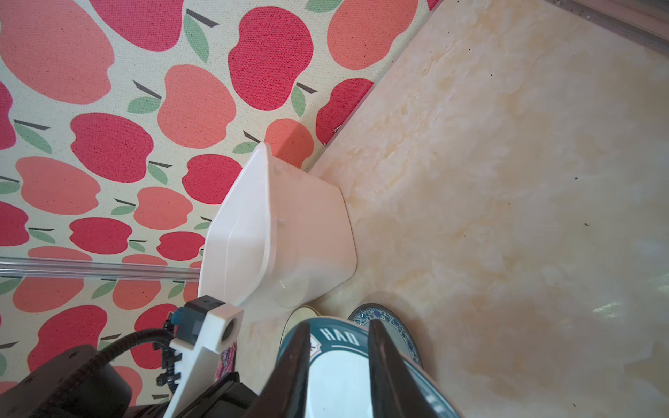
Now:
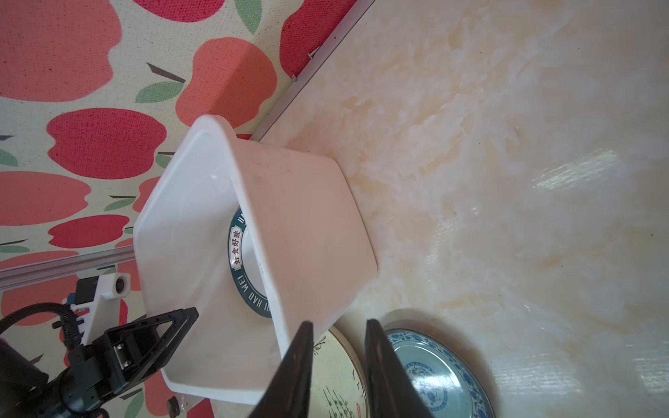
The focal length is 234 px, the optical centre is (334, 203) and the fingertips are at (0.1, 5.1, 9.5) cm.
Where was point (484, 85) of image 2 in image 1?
[418, 130]
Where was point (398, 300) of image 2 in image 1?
[369, 286]
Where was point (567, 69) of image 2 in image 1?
[456, 116]
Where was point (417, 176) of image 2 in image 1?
[384, 190]
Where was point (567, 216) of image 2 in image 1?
[464, 200]
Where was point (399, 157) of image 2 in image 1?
[374, 181]
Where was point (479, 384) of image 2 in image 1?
[417, 349]
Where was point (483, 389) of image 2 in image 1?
[420, 352]
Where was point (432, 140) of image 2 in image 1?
[392, 166]
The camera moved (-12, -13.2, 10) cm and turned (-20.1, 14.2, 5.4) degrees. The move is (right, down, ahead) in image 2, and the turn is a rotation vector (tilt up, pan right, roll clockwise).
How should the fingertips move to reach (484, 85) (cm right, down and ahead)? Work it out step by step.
In image 1: (418, 130)
Lens distortion: small
Corrected for the turn = (418, 130) rotated by (20.1, -14.2, -5.4) degrees = (354, 25)
Parallax in x = 354 − 484 = -130 px
Pixels from centre = 354 − 334 = 20 px
Depth = (focal length × move right − pixels from centre × move ahead) ÷ parallax = (234 × (-12) − 20 × 10) ÷ (-130) = (-2808 − 200) ÷ (-130) = -3008 ÷ (-130) = 23.1 cm
Right of the camera ≈ 14.7 cm
Down from the camera ≈ -10.9 cm
Offset = (right, down, depth) − fingertips = (14.7, -10.9, 23.1) − (0.1, 5.1, 9.5) = (14.6, -16.0, 13.6) cm
Would the fingertips close on that exact spot? no
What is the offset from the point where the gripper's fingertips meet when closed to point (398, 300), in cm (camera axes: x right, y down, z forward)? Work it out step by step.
In image 1: (369, 286)
Lens distortion: small
Corrected for the turn = (369, 286) rotated by (20.1, -14.2, -5.4) degrees = (313, 199)
Parallax in y = 199 − 300 = -101 px
Pixels from centre = 199 − 203 = -4 px
Depth = (focal length × move down − pixels from centre × move ahead) ÷ parallax = (234 × (-13.2) − (-4) × 10) ÷ (-101) = (-3088.8 − (-40)) ÷ (-101) = -3048.8 ÷ (-101) = 30.2 cm
Right of the camera ≈ 8.2 cm
Down from the camera ≈ 11.6 cm
Offset = (right, down, depth) − fingertips = (8.2, 11.6, 30.2) − (0.1, 5.1, 9.5) = (8.1, 6.5, 20.7) cm
Would the fingertips close on that exact spot? no
